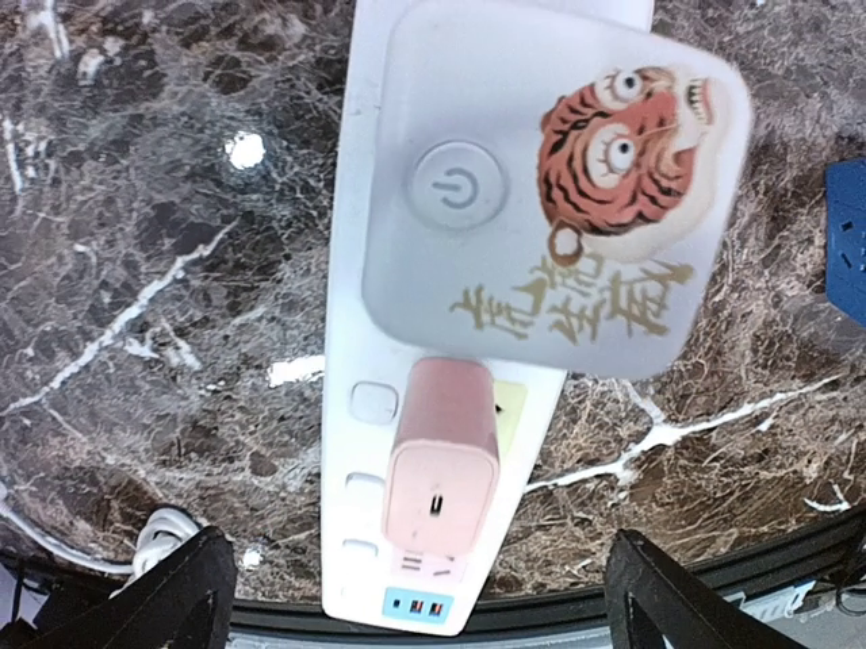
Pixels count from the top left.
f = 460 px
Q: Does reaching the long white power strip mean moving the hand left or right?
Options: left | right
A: left
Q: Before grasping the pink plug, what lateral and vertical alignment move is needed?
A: 0.5 centimetres to the right, then 1.0 centimetres up
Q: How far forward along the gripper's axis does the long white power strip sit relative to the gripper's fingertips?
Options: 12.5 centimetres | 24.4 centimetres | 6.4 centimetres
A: 6.4 centimetres
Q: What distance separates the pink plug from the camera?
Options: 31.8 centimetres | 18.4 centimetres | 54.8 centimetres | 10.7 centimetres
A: 10.7 centimetres
